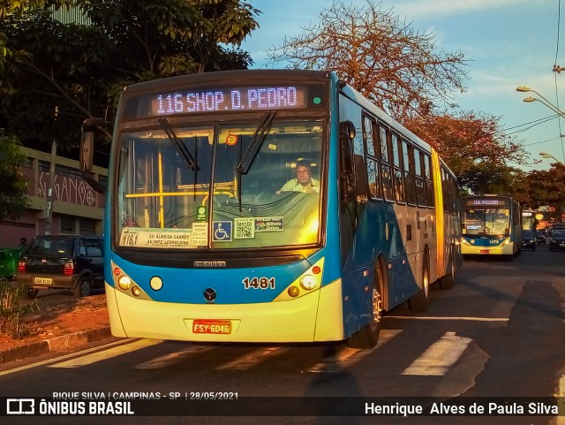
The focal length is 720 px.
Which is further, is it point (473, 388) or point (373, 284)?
point (373, 284)

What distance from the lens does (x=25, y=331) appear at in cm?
982

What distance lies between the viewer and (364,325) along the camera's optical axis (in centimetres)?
841

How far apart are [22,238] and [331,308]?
22.4 meters

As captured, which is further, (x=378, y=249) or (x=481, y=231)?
(x=481, y=231)

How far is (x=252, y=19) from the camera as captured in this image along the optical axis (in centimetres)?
1395

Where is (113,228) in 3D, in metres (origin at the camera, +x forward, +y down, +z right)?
(7.92, 0.17, -1.85)

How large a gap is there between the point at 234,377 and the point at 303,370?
82 cm

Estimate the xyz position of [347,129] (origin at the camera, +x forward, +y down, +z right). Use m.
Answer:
(7.71, -0.89, 0.69)

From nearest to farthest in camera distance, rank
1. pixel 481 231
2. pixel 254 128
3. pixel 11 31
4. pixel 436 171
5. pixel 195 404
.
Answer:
pixel 195 404
pixel 254 128
pixel 11 31
pixel 436 171
pixel 481 231

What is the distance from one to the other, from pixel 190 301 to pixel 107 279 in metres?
1.15

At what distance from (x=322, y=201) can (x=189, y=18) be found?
7.08 m

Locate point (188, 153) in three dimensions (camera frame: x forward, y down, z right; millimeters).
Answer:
(7727, -632, -1005)

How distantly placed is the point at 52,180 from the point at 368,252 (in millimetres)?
18523

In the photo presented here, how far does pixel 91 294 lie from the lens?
1850cm

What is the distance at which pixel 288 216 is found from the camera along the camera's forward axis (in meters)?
7.43

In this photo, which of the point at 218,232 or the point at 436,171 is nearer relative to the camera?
the point at 218,232

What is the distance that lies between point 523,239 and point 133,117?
47133 mm

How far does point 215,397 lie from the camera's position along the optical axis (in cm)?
673

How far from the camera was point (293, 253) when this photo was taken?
7324mm

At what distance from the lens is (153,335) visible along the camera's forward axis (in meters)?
7.66

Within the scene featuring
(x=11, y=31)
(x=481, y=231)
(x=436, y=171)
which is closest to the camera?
(x=11, y=31)

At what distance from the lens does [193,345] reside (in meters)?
9.72
